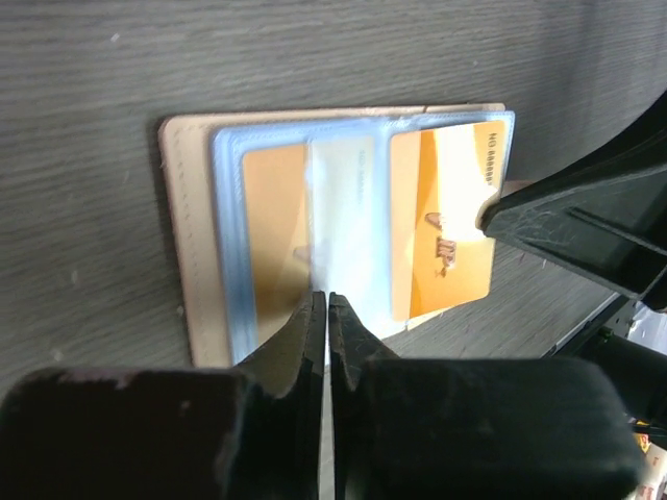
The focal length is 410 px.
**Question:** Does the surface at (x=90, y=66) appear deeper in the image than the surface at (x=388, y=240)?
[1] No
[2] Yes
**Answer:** 1

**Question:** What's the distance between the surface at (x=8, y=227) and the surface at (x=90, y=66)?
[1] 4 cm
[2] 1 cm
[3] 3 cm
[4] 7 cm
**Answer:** 1

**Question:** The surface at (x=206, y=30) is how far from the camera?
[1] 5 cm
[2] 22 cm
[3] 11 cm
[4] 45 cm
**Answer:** 3

